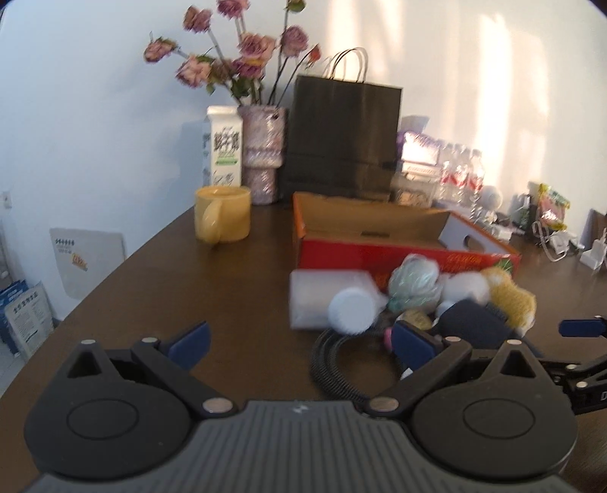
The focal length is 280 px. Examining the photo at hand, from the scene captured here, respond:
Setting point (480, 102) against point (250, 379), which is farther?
point (480, 102)

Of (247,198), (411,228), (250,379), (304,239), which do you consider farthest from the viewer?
(411,228)

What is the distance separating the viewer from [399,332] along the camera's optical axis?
127 millimetres

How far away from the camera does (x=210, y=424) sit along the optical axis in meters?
0.05

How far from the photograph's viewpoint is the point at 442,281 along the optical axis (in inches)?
11.44

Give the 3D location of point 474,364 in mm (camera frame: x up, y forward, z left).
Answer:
(-39, 80, -61)

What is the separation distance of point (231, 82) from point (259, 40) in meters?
0.14

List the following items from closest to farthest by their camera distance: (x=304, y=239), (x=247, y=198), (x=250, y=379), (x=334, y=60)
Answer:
1. (x=250, y=379)
2. (x=304, y=239)
3. (x=247, y=198)
4. (x=334, y=60)

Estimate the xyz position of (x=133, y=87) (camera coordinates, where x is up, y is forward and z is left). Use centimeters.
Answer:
(50.4, 64.3, 51.2)

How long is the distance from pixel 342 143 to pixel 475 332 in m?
0.52

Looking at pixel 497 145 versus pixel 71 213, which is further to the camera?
pixel 71 213

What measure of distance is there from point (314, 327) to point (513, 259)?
0.30m

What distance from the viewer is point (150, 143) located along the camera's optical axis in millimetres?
718

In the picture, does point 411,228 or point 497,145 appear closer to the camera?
point 411,228

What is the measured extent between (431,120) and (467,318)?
2.187 feet

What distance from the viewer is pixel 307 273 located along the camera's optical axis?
291 millimetres

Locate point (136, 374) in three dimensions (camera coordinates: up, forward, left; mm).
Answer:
(-42, 79, 56)

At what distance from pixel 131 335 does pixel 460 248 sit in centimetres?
53.3

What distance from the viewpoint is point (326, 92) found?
1.892 feet

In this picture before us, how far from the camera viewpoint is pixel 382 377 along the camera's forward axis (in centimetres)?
21.7

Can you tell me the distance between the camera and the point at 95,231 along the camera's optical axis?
2.720 ft

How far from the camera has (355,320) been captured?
23.5 cm

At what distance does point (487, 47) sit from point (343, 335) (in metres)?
0.95
